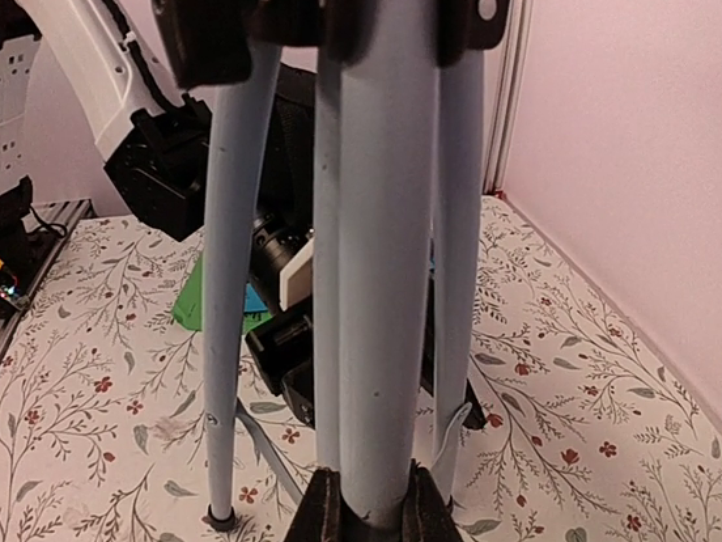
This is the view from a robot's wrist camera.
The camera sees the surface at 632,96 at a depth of 46 cm.
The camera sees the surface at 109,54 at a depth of 24 cm.
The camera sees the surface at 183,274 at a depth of 51 cm.
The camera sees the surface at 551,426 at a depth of 35 cm.
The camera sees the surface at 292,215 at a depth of 25 cm.
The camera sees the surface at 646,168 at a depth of 46 cm.
